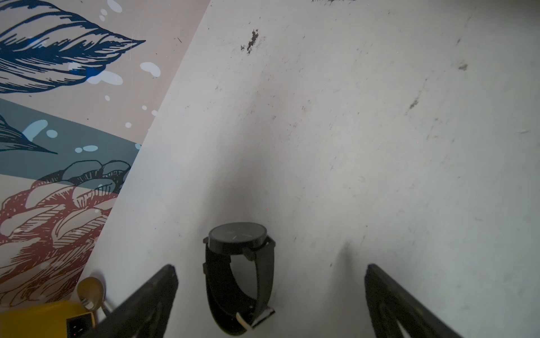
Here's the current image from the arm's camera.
claw tip to the black round-dial wristwatch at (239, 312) distance	2 inches.
